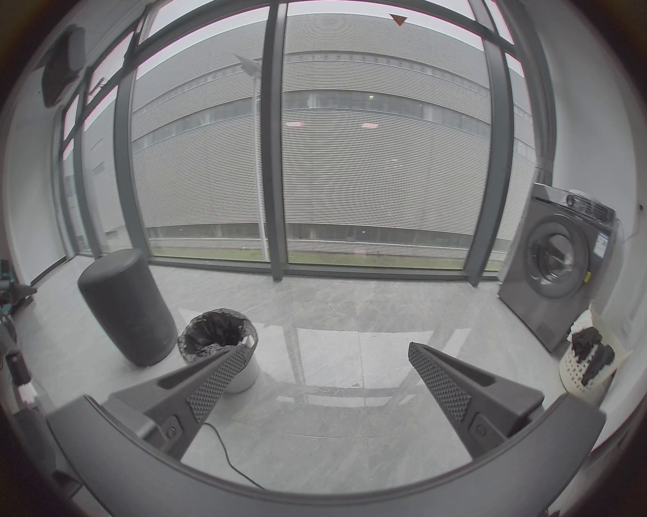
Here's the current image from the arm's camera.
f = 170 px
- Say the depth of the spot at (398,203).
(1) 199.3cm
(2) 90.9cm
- 2
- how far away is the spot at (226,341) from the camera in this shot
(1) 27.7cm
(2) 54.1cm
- 2
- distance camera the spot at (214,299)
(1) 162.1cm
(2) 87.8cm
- 2
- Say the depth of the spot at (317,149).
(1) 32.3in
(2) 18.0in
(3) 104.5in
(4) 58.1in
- 1
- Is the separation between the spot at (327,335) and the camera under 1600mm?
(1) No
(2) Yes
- 2
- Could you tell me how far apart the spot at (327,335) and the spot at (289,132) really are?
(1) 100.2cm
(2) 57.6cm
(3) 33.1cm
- 1
